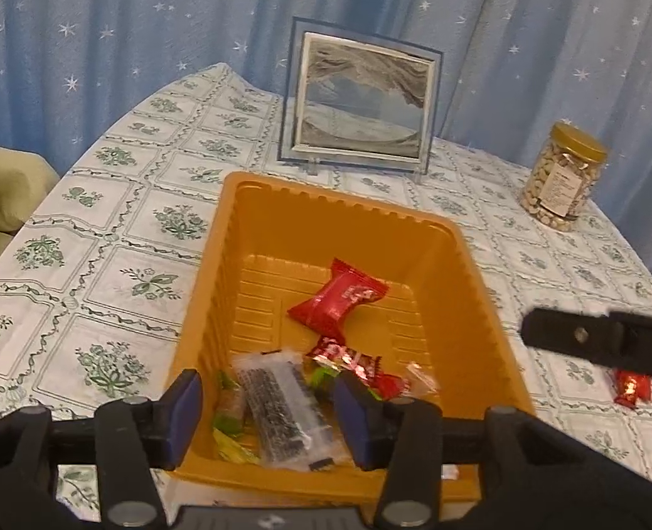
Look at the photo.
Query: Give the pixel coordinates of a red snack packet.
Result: (336, 299)
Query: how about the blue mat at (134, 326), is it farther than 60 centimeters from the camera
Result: The camera can't see the blue mat from here.
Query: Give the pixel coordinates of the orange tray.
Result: (333, 202)
